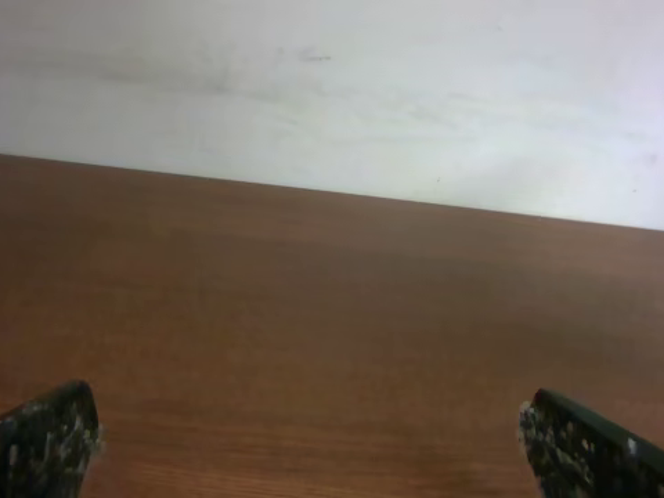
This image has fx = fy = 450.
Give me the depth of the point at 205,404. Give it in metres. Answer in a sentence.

The point at 205,404 is at a depth of 0.293 metres.

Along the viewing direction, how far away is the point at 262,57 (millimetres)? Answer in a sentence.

Measured from the camera, the point at 262,57 is 543 millimetres away.

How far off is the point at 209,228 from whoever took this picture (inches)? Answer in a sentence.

From where the picture was taken, the point at 209,228 is about 19.6 inches away.

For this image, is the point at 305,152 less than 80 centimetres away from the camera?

Yes

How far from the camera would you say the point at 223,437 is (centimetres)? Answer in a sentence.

The point at 223,437 has a depth from the camera of 27.3 centimetres.

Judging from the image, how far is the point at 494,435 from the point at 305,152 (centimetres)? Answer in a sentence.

The distance of the point at 494,435 from the point at 305,152 is about 42.0 centimetres.

